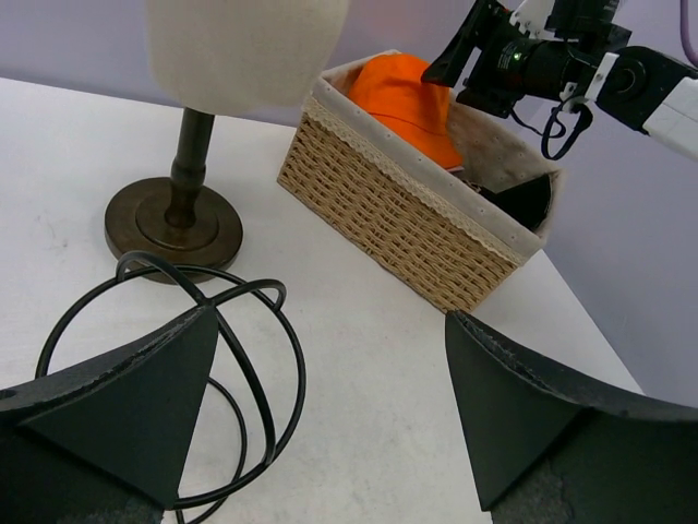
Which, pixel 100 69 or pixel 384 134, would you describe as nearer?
pixel 384 134

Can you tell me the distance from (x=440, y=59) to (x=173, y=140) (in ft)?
1.262

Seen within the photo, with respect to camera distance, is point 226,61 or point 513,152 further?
point 513,152

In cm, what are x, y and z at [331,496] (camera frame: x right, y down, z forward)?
(-1.5, 21.6, 40.3)

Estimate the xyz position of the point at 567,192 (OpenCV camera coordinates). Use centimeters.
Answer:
(45.9, -15.4, 88.5)

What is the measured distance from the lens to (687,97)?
0.349 m

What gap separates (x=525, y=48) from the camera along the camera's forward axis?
0.451 m

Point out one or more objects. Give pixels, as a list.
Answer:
- wire sphere (254, 389)

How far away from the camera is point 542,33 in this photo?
18.31 inches

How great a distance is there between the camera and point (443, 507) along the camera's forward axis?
0.440 meters

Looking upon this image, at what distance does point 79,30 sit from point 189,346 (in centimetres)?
61.8

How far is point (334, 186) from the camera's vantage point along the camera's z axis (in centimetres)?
60.3

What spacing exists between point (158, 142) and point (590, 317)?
78.2 centimetres

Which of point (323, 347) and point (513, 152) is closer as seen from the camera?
point (323, 347)

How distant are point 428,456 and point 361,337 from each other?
0.155 metres

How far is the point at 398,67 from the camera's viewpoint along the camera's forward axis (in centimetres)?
58.3

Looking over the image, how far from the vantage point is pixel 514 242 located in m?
0.506

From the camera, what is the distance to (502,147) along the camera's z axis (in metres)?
0.689
